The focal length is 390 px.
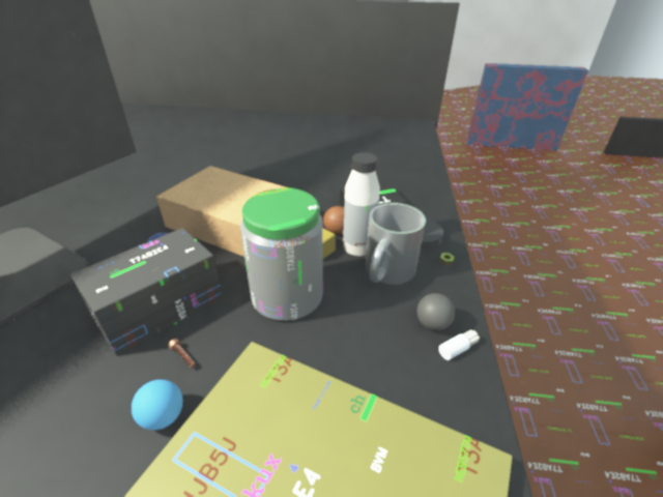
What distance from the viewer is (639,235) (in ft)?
6.127

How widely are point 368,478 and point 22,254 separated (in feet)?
1.665

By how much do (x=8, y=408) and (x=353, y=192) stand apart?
0.402m

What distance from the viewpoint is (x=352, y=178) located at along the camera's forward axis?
0.475m

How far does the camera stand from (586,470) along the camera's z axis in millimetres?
1020

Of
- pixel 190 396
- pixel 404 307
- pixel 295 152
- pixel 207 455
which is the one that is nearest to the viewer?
pixel 207 455

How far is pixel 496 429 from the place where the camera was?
0.342 metres

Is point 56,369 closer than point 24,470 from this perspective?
No

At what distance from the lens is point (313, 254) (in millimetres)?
394

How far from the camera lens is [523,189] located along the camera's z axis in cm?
220.4

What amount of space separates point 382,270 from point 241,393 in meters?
0.214

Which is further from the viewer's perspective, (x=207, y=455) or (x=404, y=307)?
(x=404, y=307)

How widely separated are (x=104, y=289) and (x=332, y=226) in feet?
0.942

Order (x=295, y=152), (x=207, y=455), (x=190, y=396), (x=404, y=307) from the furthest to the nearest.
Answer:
1. (x=295, y=152)
2. (x=404, y=307)
3. (x=190, y=396)
4. (x=207, y=455)

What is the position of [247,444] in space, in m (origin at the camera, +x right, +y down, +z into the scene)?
(-0.068, 0.158, 0.314)

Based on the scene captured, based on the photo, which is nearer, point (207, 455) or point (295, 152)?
point (207, 455)

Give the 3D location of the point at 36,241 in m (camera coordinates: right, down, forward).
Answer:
(-0.399, -0.009, 0.529)

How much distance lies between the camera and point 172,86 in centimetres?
97.8

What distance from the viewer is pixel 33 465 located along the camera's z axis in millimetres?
313

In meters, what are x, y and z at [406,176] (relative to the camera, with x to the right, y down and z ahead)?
(0.138, -0.132, 0.717)

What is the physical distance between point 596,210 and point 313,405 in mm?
2226

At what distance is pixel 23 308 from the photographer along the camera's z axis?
43.6 centimetres

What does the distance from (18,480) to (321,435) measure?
23.8 cm
